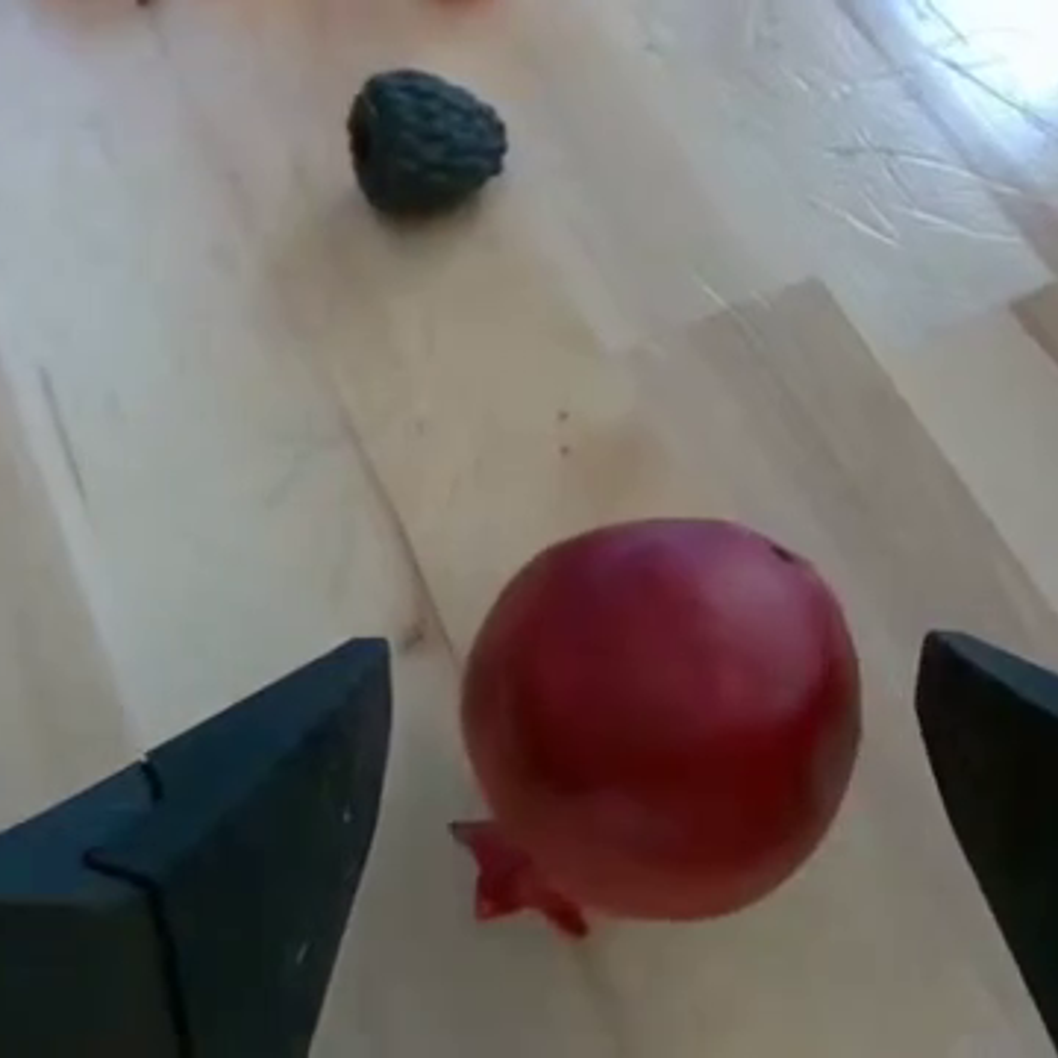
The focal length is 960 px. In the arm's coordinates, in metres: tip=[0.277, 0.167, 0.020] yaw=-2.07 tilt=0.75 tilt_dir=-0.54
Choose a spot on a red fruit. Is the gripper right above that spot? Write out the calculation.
Red fruit: at (662, 715)
Where the gripper would land: (681, 685)
Gap right in the image ≈ -0.003 m
Gap up in the image ≈ -0.006 m
Image right, in the arm's axes = (cos(yaw), sin(yaw)) = (cos(-2.07), sin(-2.07)) = (-0.479, -0.878)
Image up, in the arm's axes = (-sin(yaw), cos(yaw)) = (0.878, -0.479)
Move = gap right × image right + gap up × image up = -0.003 × (-0.479, -0.878) + (-0.006) × (0.878, -0.479) = (-0.004, 0.006) m
New position = tip + move = (0.277, 0.167) + (-0.004, 0.006) = (0.273, 0.173) m
Length of the move = √((-0.004)² + 0.006²) = 0.007 m
Lined up (within 0.02 m)? 0.007 < 0.02, so yes
